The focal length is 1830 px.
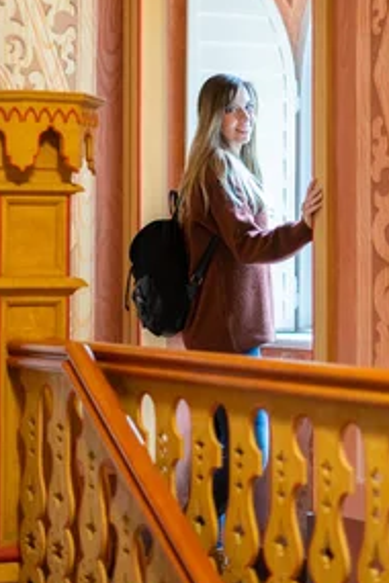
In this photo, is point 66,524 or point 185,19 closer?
point 66,524

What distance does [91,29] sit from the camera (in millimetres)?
7736

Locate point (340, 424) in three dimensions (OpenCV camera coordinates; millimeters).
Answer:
(312, 284, 3910)

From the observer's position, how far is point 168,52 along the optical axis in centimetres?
772

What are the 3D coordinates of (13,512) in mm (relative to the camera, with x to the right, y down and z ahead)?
(-478, 583, 4851)

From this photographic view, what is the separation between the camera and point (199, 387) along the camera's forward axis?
4370mm

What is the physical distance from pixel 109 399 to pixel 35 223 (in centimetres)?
71

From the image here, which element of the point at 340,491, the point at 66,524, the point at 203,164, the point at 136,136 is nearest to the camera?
the point at 340,491

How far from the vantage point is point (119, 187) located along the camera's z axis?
782 cm

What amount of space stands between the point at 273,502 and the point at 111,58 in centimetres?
400

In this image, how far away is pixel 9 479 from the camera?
4868 mm

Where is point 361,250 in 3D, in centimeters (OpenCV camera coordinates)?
(56, -14, 617)

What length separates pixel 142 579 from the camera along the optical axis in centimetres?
429

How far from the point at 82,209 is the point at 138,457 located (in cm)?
348

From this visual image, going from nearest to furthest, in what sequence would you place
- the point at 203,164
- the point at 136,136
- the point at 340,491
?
the point at 340,491 → the point at 203,164 → the point at 136,136

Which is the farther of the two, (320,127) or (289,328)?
(289,328)

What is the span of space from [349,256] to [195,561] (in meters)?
2.28

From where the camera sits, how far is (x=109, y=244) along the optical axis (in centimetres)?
779

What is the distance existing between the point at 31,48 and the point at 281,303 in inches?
62.3

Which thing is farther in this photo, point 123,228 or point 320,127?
point 123,228

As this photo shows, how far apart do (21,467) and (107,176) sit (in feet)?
10.1

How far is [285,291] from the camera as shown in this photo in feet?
26.5

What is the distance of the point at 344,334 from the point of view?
20.6 ft
